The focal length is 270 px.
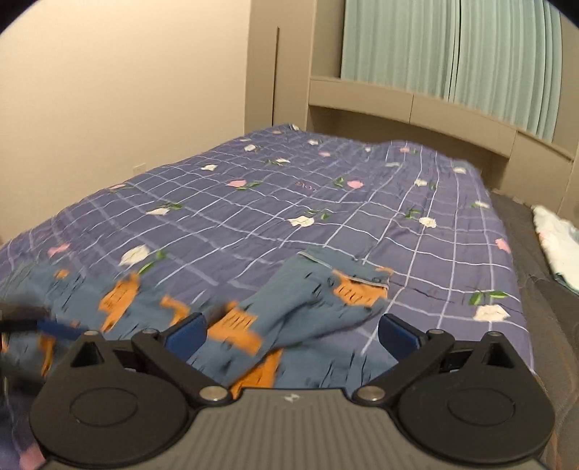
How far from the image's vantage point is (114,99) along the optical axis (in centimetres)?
101.0

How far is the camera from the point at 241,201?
542 mm

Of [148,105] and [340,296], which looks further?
[148,105]

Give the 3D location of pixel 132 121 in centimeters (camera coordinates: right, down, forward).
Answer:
(-90.1, -73.3, 117.0)

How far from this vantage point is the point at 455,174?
0.781 m

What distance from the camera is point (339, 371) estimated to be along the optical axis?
23.2 cm

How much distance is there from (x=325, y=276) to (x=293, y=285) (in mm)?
42

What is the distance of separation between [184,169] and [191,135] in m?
1.095

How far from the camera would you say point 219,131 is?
5.828ft

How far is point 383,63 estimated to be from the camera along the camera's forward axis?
1612mm

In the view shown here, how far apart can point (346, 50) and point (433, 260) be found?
2.079 metres

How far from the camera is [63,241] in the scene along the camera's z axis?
0.385m

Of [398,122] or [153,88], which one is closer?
[153,88]

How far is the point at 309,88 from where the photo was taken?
1.586 metres

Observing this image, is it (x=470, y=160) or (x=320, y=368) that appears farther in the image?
(x=470, y=160)

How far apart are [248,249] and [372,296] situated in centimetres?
20.3

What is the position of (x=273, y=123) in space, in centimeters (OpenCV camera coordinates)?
(-15.3, -96.0, 184.0)

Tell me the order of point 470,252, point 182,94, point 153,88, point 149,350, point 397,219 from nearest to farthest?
1. point 149,350
2. point 470,252
3. point 397,219
4. point 153,88
5. point 182,94

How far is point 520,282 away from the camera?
1.363 ft

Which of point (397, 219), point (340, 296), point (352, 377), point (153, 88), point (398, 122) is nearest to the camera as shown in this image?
point (352, 377)

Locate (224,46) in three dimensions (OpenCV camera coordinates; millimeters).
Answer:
(-486, -1446, 1423)

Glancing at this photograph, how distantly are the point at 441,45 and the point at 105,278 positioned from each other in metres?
2.284

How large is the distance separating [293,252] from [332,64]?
6.465 ft
